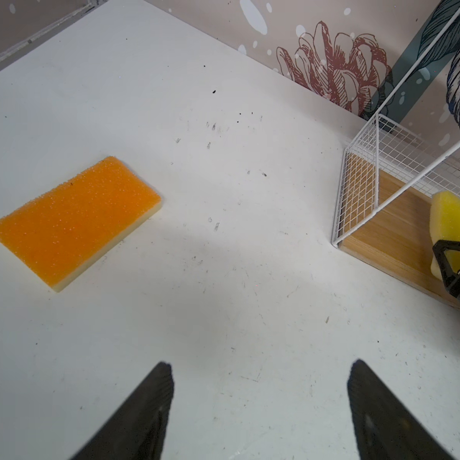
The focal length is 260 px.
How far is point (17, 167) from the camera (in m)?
0.248
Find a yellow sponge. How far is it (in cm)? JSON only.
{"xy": [453, 217], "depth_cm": 35.6}
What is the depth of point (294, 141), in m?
0.424
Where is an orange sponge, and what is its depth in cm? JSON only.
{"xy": [62, 230], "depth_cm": 21.8}
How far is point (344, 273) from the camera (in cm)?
33.0
